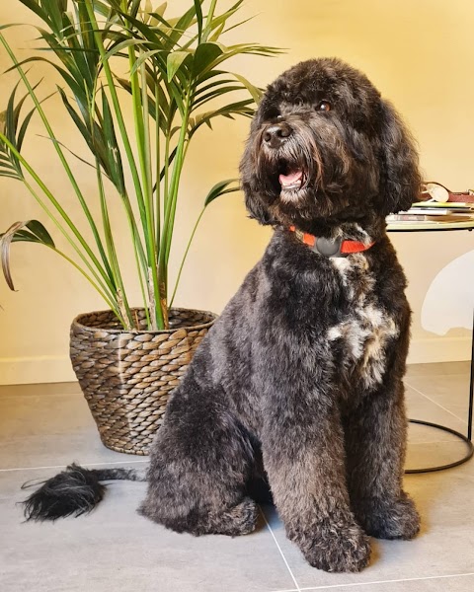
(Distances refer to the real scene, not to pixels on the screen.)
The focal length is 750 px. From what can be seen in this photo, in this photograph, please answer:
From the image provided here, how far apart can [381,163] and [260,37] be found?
1.76 meters

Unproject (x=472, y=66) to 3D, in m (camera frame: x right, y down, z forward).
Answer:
(1.04, -1.01, 3.32)

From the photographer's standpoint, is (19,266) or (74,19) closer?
(74,19)

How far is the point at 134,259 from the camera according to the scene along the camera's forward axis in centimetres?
317

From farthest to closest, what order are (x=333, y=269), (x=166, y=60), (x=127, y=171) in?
(x=127, y=171) → (x=166, y=60) → (x=333, y=269)

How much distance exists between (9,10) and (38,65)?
0.24 m

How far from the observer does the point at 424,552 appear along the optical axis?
1.77 metres

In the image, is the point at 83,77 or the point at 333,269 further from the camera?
the point at 83,77

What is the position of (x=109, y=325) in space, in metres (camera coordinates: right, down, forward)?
(-0.44, 0.10, 2.60)

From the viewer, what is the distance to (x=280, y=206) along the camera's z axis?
1576 millimetres

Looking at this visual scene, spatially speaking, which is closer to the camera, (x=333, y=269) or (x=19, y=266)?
(x=333, y=269)

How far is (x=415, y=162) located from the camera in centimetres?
158

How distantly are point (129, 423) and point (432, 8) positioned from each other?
86.2 inches

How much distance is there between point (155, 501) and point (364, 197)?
911mm

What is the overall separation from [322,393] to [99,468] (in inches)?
39.1

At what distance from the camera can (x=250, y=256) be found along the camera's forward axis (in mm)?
3273

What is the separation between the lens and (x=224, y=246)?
10.6 feet

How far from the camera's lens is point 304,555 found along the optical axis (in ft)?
5.56

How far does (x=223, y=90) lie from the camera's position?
2355 mm

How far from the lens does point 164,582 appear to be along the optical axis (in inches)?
65.4

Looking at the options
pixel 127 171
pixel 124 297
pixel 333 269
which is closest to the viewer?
pixel 333 269

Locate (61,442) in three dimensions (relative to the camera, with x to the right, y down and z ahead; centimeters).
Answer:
(-59, 50, 255)

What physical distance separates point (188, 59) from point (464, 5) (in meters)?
1.74
